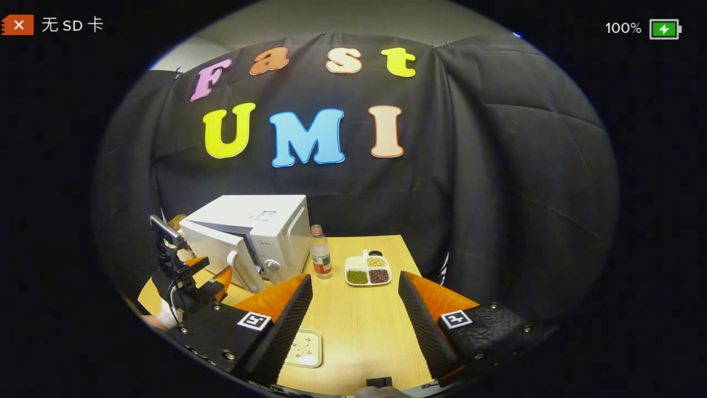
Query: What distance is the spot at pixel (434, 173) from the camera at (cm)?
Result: 82.1
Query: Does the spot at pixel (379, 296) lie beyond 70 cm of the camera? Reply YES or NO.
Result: NO
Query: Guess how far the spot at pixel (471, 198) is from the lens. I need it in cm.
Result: 64.2
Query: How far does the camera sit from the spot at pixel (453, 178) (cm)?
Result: 73.4
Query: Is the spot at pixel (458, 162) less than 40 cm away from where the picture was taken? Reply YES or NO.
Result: NO
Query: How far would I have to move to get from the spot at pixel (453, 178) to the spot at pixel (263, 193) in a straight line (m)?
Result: 0.932
